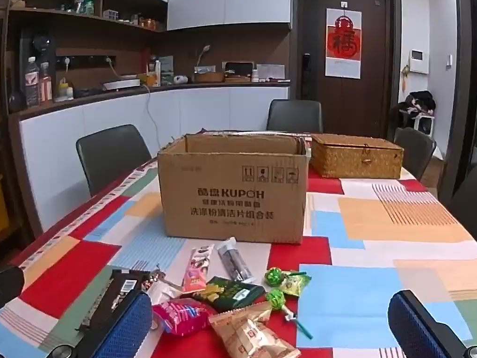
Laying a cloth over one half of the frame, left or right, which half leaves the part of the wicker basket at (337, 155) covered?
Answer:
Right
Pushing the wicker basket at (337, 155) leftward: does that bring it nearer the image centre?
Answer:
Yes
